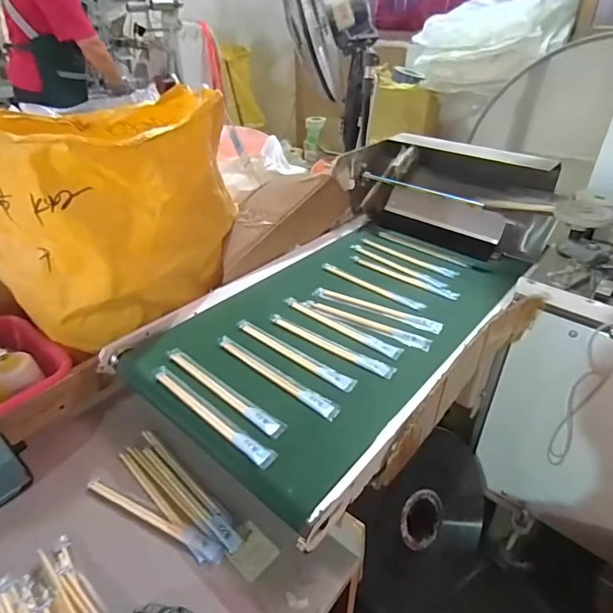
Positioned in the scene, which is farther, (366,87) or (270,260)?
(366,87)

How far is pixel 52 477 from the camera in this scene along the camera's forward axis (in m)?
0.599

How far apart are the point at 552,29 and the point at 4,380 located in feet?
8.006

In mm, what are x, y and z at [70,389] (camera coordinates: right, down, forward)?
(-374, 132, 687)

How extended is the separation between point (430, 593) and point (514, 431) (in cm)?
37.6

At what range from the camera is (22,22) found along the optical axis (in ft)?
5.294

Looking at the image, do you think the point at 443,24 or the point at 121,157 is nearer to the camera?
the point at 121,157

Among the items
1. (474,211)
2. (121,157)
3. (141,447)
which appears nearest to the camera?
(121,157)

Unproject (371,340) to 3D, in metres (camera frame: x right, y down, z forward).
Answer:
(0.101, 0.053, 0.676)

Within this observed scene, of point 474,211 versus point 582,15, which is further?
point 582,15

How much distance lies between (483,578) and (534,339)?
1.758 feet

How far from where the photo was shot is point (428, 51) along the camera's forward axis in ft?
6.850

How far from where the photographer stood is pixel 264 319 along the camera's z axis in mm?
721

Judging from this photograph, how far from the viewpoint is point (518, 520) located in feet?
3.037

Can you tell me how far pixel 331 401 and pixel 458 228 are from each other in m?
0.534

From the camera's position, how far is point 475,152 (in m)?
0.993

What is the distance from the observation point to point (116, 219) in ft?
2.019

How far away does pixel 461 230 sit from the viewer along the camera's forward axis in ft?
2.990

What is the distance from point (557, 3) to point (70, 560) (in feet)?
8.618

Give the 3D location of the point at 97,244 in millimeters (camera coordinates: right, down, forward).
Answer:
(-297, -88, 618)

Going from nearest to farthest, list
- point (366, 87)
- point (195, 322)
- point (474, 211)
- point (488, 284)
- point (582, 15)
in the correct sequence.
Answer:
1. point (195, 322)
2. point (488, 284)
3. point (474, 211)
4. point (366, 87)
5. point (582, 15)

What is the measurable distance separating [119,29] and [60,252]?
2.330m

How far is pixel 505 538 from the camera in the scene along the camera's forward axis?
3.369 feet
